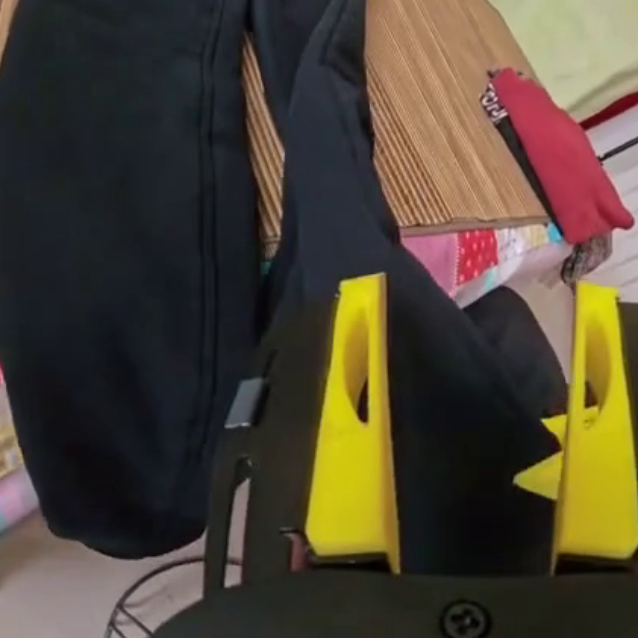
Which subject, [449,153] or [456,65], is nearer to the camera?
[449,153]

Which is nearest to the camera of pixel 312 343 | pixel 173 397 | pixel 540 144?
pixel 312 343

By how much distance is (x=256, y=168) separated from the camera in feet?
1.02

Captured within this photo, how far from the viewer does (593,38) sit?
155.2 centimetres

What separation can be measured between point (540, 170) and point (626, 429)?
2.605ft

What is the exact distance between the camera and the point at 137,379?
21.8 centimetres

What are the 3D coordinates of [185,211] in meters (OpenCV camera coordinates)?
(-0.078, -0.057, 0.240)

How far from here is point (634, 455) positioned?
0.06 meters

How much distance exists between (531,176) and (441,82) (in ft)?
0.87

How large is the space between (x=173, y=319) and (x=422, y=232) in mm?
271

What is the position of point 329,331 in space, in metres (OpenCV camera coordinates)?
(0.002, 0.003, 0.105)

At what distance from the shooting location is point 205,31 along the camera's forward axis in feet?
0.97

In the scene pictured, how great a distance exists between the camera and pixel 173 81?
0.856ft

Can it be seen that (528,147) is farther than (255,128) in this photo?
Yes

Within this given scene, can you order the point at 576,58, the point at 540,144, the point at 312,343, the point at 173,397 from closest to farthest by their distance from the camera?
the point at 312,343
the point at 173,397
the point at 540,144
the point at 576,58

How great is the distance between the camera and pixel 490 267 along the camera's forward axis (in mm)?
513

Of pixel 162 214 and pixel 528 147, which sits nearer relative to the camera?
pixel 162 214

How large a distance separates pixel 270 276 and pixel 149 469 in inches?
5.21

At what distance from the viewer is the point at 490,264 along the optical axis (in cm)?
51.2

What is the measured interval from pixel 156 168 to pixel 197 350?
102 millimetres

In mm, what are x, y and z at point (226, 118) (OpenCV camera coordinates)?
(-70, -130, 276)

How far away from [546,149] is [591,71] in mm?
1563

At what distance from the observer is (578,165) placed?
0.70 metres
